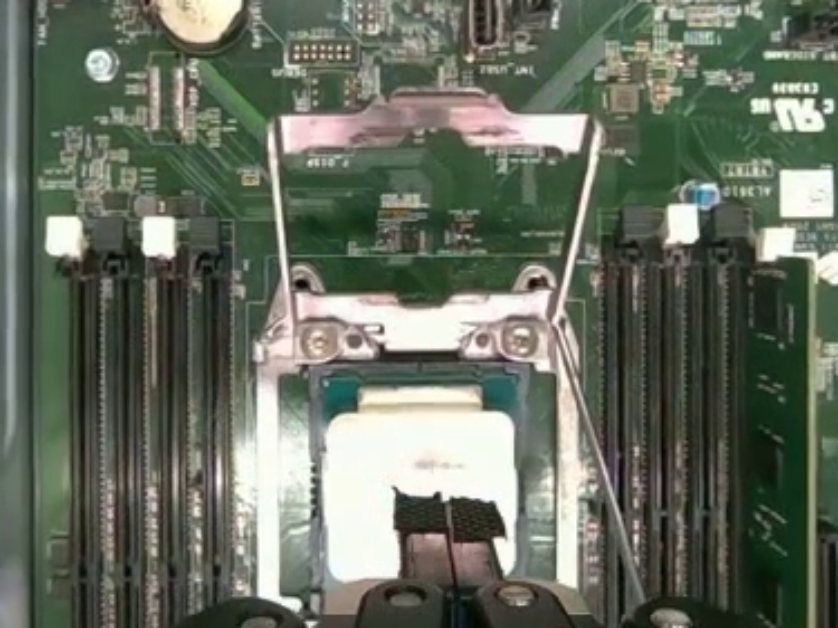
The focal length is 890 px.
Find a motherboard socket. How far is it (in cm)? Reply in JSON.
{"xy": [282, 479], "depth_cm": 20.8}
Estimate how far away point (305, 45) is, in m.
0.212
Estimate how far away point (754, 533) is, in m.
0.205
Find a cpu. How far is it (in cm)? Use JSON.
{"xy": [419, 474], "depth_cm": 19.7}
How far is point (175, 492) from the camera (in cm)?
20.8
